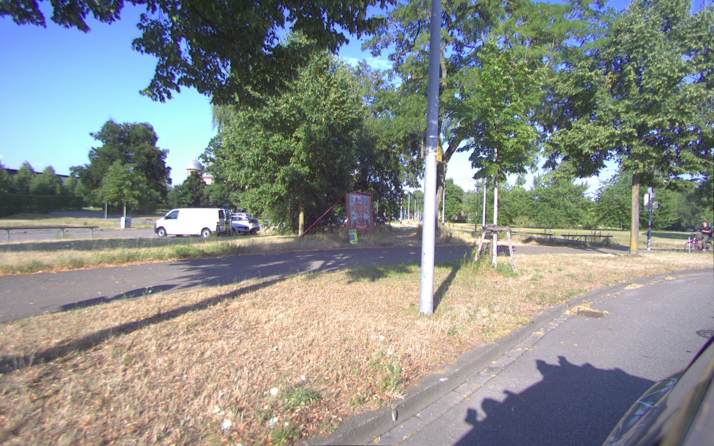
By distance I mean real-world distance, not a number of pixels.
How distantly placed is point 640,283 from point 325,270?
7.84 m

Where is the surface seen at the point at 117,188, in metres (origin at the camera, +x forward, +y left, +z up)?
(32.88, 20.92, 2.62)

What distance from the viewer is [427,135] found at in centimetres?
551

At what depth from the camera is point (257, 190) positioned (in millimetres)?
15539

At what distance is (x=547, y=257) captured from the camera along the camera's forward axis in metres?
14.2

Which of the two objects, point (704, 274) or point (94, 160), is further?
point (94, 160)

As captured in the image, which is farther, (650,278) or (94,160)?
(94,160)

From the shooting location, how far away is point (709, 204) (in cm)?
3044

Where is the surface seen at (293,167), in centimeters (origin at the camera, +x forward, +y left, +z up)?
(1378, 217, 185)

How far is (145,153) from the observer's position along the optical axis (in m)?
65.6

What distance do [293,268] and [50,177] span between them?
92.6m

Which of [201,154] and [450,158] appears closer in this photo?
[450,158]

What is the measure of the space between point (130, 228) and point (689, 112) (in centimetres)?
3553

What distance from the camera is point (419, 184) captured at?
30.7m

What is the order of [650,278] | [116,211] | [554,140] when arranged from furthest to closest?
[116,211], [554,140], [650,278]

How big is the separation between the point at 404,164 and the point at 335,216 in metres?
6.39

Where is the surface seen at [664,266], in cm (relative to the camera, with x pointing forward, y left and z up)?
(1201, -1016, -150)

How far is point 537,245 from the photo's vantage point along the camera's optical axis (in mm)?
20693

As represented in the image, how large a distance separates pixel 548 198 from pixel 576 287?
6042 cm

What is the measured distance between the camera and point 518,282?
8.09 m

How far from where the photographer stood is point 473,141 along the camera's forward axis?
9.42 m

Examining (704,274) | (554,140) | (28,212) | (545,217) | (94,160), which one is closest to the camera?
(704,274)

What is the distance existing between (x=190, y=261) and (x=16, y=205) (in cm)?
3902
